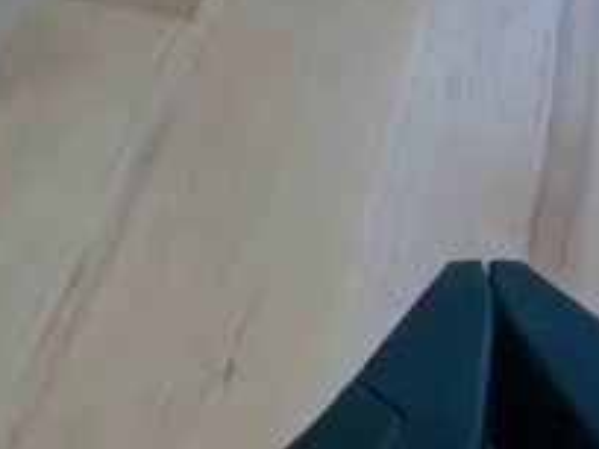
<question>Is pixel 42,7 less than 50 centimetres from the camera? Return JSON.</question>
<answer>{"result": true}</answer>
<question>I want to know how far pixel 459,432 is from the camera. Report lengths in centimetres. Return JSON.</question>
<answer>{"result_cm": 6.7}</answer>
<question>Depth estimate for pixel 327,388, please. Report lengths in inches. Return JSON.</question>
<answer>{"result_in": 6.5}</answer>
